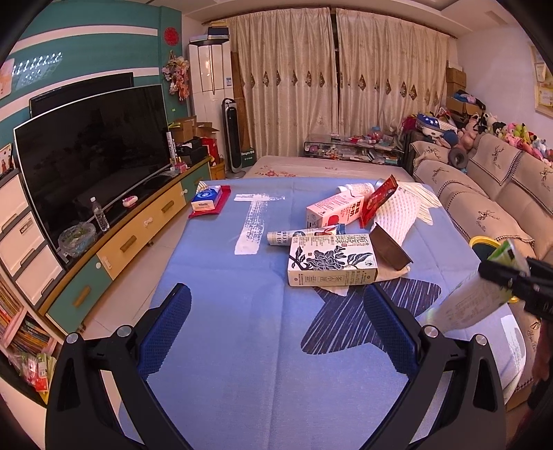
At what distance from the camera does the blue tablecloth seen at (242, 312) appear in centimetres? Just the number.
Answer:
25.2
How far away from the viewer does the brown box seen at (392, 248) sit in centimetres? Just the number.
Answer:
25.4
Need the closer of the floral carton seen at (328, 261) and the red wrapper seen at (378, 201) to the camera.
Answer:
floral carton
Between the red cloth seen at (221, 204) and the surface at (322, 137), what's closest to the camera?
Answer:
red cloth seen at (221, 204)
How much farther than the pink milk carton seen at (334, 209) is the surface at (216, 69) from the camera in centimetres? Just the number.
Answer:
160.2
Quick one: the surface at (114, 269) or the surface at (180, 379), which is farther out from the camera?
Answer:
surface at (114, 269)
